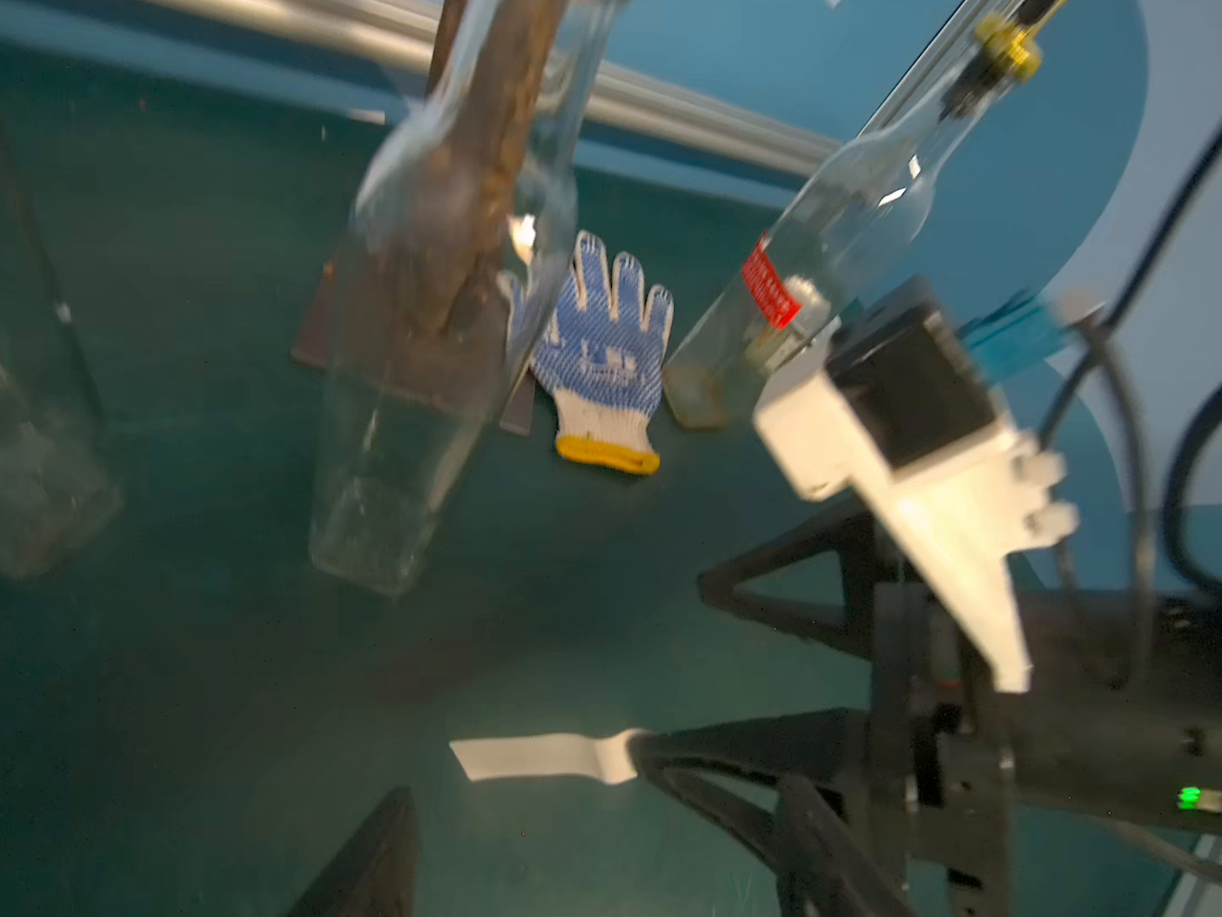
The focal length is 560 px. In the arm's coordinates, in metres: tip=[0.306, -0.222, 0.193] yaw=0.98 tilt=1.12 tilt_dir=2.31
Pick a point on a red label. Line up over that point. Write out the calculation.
Red label: at (777, 306)
Spot straight below the gripper: (393, 846)
Error right in the picture ≈ 0.154 m
Error up in the picture ≈ 0.257 m
Picture right, in the arm's axes = (cos(yaw), sin(yaw)) = (cos(0.98), sin(0.98)) = (0.557, 0.830)
Picture up, in the arm's axes = (-sin(yaw), cos(yaw)) = (-0.830, 0.557)
Move = error right × picture right + error up × picture up = 0.154 × (0.557, 0.830) + 0.257 × (-0.830, 0.557) = (-0.128, 0.271) m
New position = tip + move = (0.306, -0.222) + (-0.128, 0.271) = (0.178, 0.049) m
Distance to move = √((-0.128)² + 0.271²) = 0.300 m
Already lined up (within 0.02 m)? 0.300 ≥ 0.02, so no
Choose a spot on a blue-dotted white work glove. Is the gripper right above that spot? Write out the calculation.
Blue-dotted white work glove: at (603, 337)
Spot straight below the gripper: (393, 846)
Error right in the picture ≈ 0.090 m
Error up in the picture ≈ 0.302 m
Picture right, in the arm's axes = (cos(yaw), sin(yaw)) = (cos(0.98), sin(0.98)) = (0.557, 0.830)
Picture up, in the arm's axes = (-sin(yaw), cos(yaw)) = (-0.830, 0.557)
Move = error right × picture right + error up × picture up = 0.090 × (0.557, 0.830) + 0.302 × (-0.830, 0.557) = (-0.201, 0.243) m
New position = tip + move = (0.306, -0.222) + (-0.201, 0.243) = (0.105, 0.021) m
Distance to move = √((-0.201)² + 0.243²) = 0.315 m
Lined up (within 0.02 m)? 0.315 ≥ 0.02, so no
